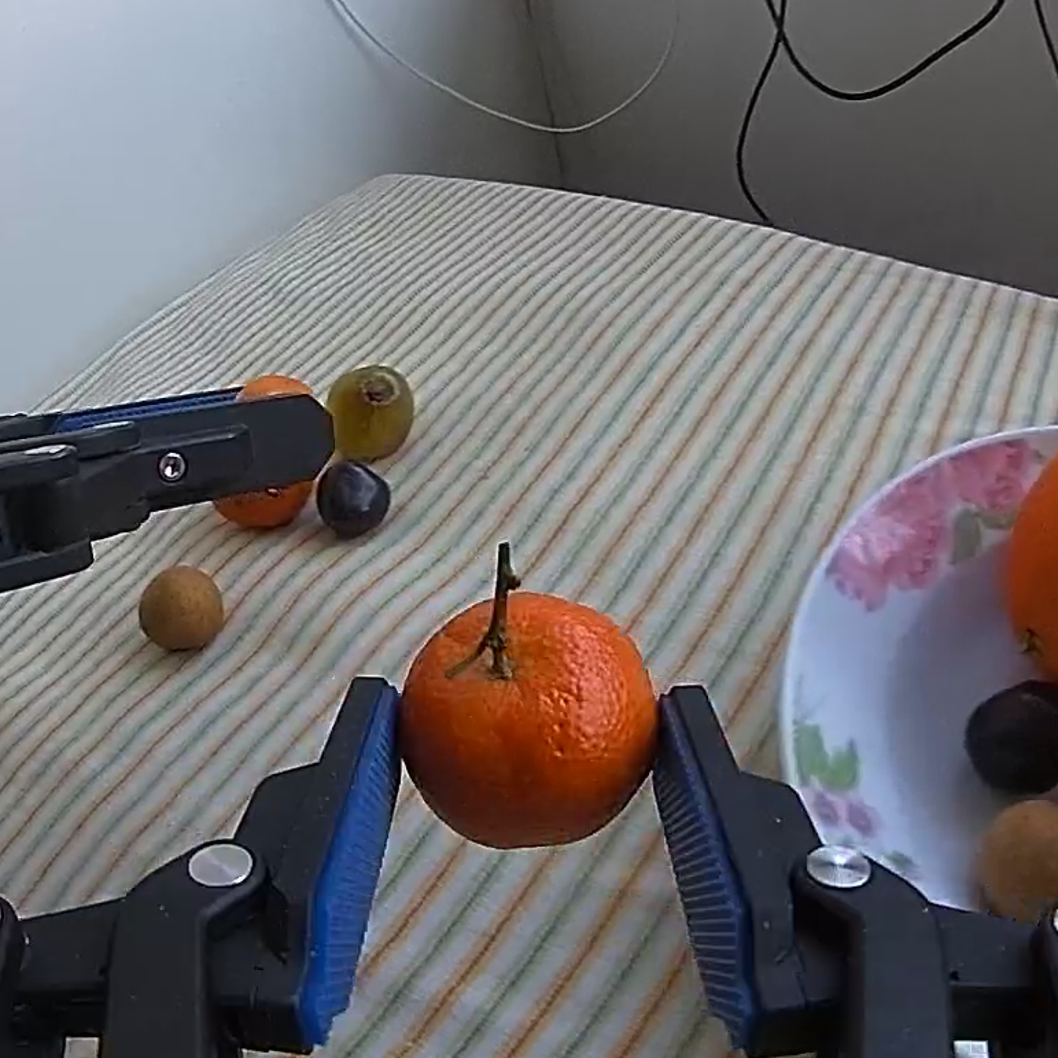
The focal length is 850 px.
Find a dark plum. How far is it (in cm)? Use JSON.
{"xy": [1017, 736], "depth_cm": 15.0}
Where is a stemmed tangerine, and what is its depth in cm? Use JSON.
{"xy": [527, 736], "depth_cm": 10.2}
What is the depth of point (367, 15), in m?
0.484
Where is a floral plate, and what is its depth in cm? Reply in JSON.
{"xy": [870, 572], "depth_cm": 18.5}
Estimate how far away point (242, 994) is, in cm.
6.2
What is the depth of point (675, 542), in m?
0.242
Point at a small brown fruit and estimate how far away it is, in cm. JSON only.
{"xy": [1039, 854], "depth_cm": 12.6}
